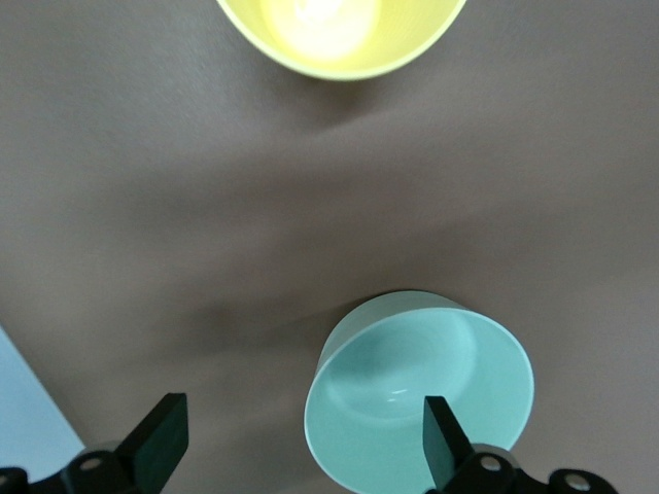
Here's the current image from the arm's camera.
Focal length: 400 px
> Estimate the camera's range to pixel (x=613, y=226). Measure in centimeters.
That's 22.9 centimeters.
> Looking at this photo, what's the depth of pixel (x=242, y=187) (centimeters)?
The camera is 19.9 centimeters from pixel (x=242, y=187).
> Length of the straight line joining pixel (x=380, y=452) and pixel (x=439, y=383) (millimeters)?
That's roughly 59 millimeters.
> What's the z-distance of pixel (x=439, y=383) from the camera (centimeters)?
I'd say 25.8 centimeters.
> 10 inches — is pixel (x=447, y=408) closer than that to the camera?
yes
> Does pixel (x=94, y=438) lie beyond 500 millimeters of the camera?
no
